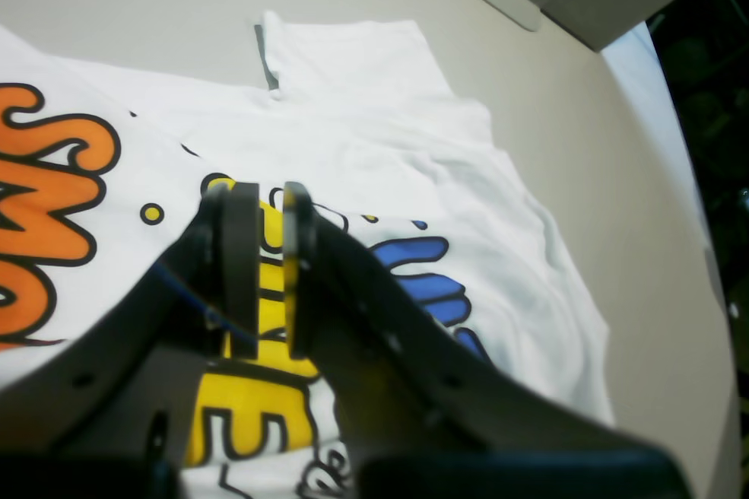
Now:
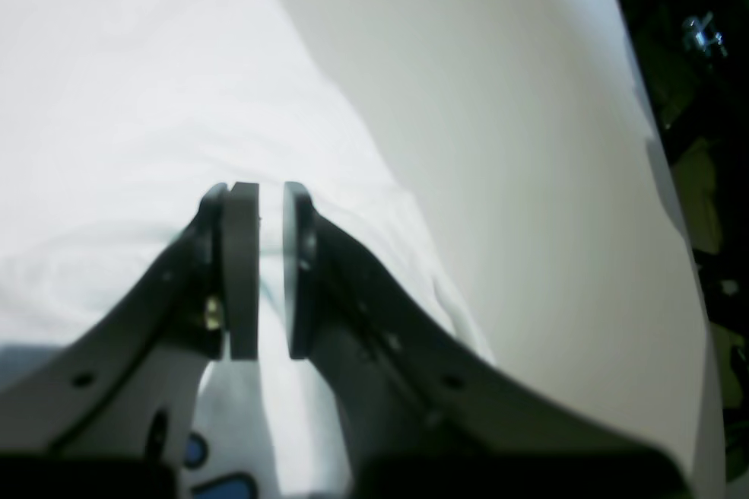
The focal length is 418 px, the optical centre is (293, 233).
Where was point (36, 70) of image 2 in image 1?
[440, 70]
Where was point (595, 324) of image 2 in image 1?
[664, 314]
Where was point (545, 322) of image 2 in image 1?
[634, 291]
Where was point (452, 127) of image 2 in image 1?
[589, 171]
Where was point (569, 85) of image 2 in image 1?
[656, 184]
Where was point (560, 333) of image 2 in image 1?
[642, 303]
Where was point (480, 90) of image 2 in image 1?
[605, 161]
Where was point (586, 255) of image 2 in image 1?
[661, 275]
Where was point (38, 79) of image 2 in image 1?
[440, 73]
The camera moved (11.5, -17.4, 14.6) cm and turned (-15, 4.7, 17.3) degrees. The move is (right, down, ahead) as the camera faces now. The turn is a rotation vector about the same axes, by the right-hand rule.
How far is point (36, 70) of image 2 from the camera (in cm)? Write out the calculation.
In image 1: (440, 70)
Lens distortion: small
Without the rotation = (440, 70) rotated by (15, -4.7, -17.3) degrees = (344, -106)
Shift in x = 344 - 36 = 308 px
Pixels from centre = 344 - 293 = 51 px
Depth = (focal length × move right - pixels from centre × move ahead) / shift = (418 × 11.5 - 51 × 14.6) / 308 = (4807 - 744.6) / 308 = 4062.4 / 308 = 13.2 cm
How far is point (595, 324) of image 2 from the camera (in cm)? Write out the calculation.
In image 1: (664, 314)
Lens distortion: small
Without the rotation = (664, 314) rotated by (15, -4.7, -17.3) degrees = (604, 100)
Shift in y = 100 - 324 = -224 px
Pixels from centre = 100 - 233 = -133 px
Depth = (focal length × move down - pixels from centre × move ahead) / shift = (418 × (-17.4) - (-133) × 14.6) / (-224) = (-7273.2 - (-1941.8)) / (-224) = -5331.4 / (-224) = 23.8 cm
